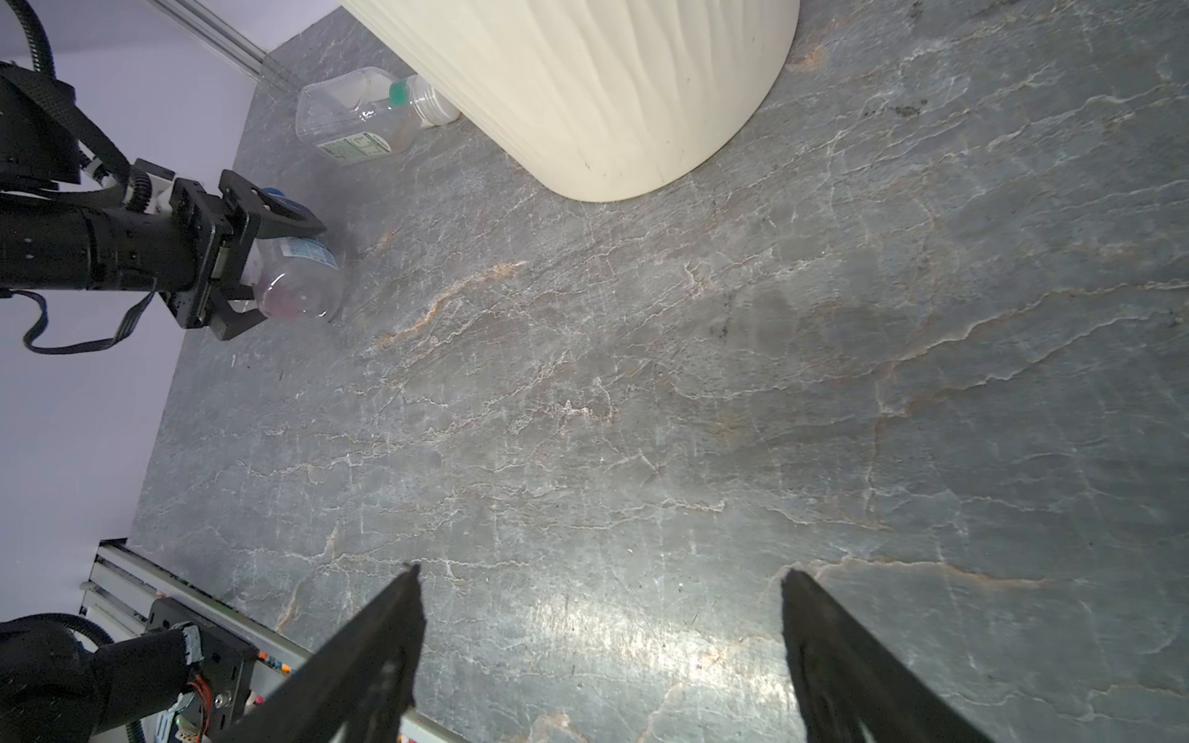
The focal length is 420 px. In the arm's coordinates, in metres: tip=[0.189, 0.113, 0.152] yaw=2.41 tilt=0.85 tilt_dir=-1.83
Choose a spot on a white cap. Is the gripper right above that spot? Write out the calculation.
White cap: pixel (435, 109)
Going straight down, the gripper lands at: (722, 530)
Error right in the image ≈ -0.225 m
Error up in the image ≈ 0.327 m
Image right, in the arm's axes = (cos(yaw), sin(yaw)) = (cos(2.41), sin(2.41)) = (-0.744, 0.668)
Image up, in the arm's axes = (-sin(yaw), cos(yaw)) = (-0.668, -0.744)
Move = error right · image right + error up · image up = -0.225 · (-0.744, 0.668) + 0.327 · (-0.668, -0.744) = (-0.051, -0.394) m
New position = tip + move = (0.189, 0.113) + (-0.051, -0.394) = (0.138, -0.281) m
Length of the move = √((-0.051)² + (-0.394)²) = 0.397 m
Lined up (within 0.02 m)? 0.397 ≥ 0.02, so no
